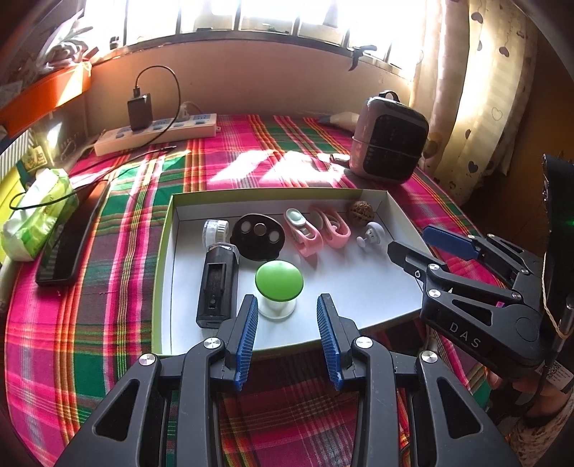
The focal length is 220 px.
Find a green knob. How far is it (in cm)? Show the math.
Position in the image: (278, 279)
Opposite edges: (255, 280), (303, 280)
Size in pixels = 303 - 255 = 48 px
Real size ≈ 3.3 cm
Distance = focal length * real size / size in pixels = 220 * 3.3 / 48 = 15.1 cm
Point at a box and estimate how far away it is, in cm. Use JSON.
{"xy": [369, 289], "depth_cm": 19.5}
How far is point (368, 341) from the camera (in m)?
0.077
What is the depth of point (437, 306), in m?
0.093
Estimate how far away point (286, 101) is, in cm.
48.1
